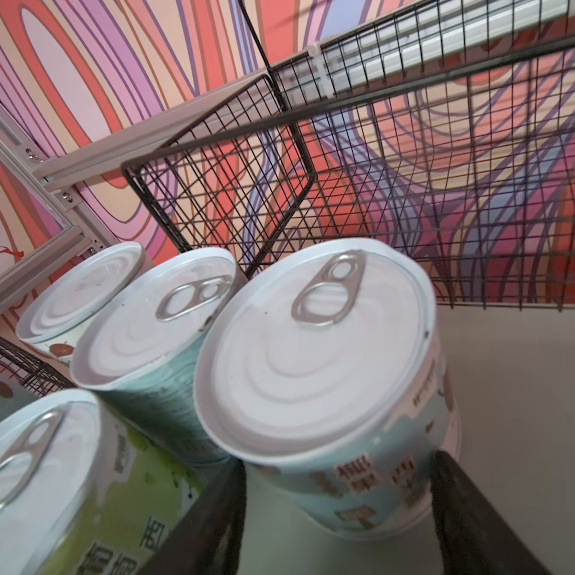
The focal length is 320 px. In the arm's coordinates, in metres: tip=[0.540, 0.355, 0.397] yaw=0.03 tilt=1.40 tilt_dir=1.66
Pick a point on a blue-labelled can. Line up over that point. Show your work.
Blue-labelled can: pixel (315, 358)
Going straight down, the gripper lands at: (329, 471)
Gap right in the picture ≈ 0.006 m, after correcting for the viewing angle (in raw pixels, the point is left of the landing spot)
Gap up in the picture ≈ 0.016 m
Picture right, in the arm's axes = (cos(yaw), sin(yaw)) = (cos(0.03), sin(0.03)) = (1.000, 0.030)
Picture up, in the arm's axes = (-sin(yaw), cos(yaw)) = (-0.030, 1.000)
Move = gap right * picture right + gap up * picture up = 0.006 * (1.000, 0.030) + 0.016 * (-0.030, 1.000) = (0.006, 0.016) m
Target = tip + move = (0.540, 0.355) + (0.006, 0.016) = (0.546, 0.371) m
Distance to move = sqrt(0.006^2 + 0.016^2) = 0.017 m
Lined up before the move (within 0.02 m)? 0.017 < 0.02, so yes
